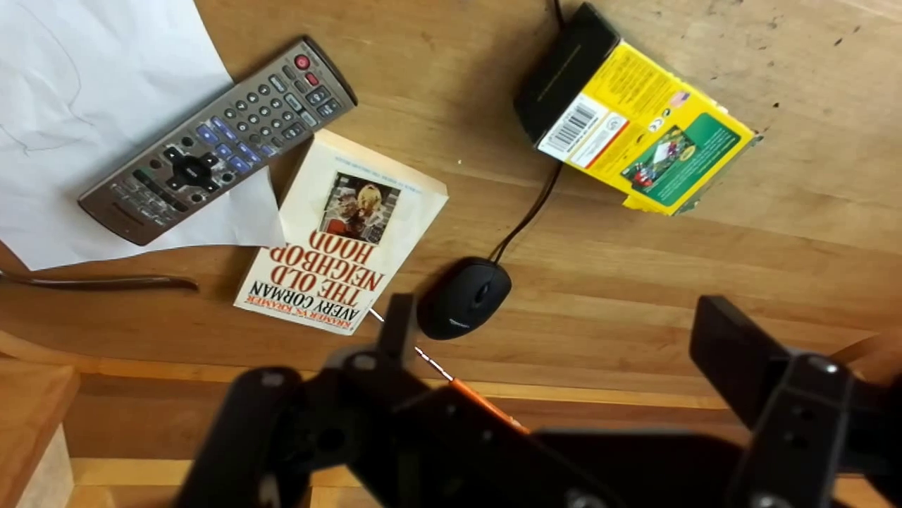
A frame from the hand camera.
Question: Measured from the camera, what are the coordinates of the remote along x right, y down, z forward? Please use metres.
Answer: [-0.097, -0.098, 0.318]

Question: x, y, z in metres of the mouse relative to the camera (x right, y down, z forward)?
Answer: [0.004, 0.043, 0.454]

